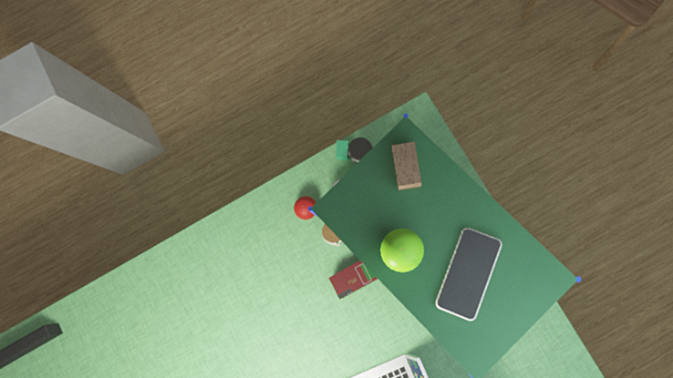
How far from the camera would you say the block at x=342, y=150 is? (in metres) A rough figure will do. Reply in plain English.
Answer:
Roughly 1.7m from the viewpoint.
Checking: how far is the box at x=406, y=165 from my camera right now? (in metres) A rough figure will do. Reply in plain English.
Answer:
That's 0.9m.
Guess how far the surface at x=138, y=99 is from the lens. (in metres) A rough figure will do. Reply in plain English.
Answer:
The depth is 2.6m.
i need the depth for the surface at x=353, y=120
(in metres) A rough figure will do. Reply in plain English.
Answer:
It's about 2.5m away.
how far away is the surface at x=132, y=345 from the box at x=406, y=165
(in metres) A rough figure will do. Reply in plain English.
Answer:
1.2m
